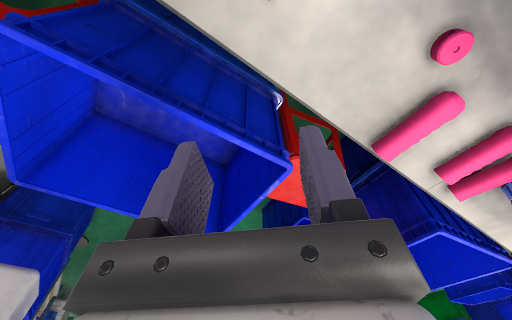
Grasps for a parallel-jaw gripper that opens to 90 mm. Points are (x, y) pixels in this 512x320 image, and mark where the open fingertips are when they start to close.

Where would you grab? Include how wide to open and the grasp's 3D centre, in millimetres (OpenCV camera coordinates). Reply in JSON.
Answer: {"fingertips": [[428, 68], [470, 19]], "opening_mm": 61, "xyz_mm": [251, -149, 280]}

